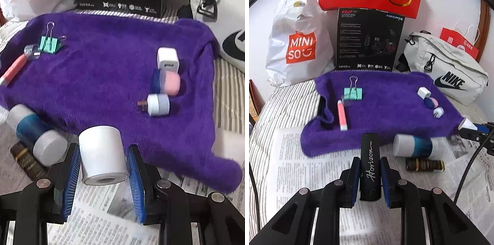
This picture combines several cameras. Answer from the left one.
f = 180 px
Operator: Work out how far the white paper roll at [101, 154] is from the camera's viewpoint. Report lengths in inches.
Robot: 4.1 in
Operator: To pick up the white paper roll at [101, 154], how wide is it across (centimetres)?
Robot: 2.6 cm
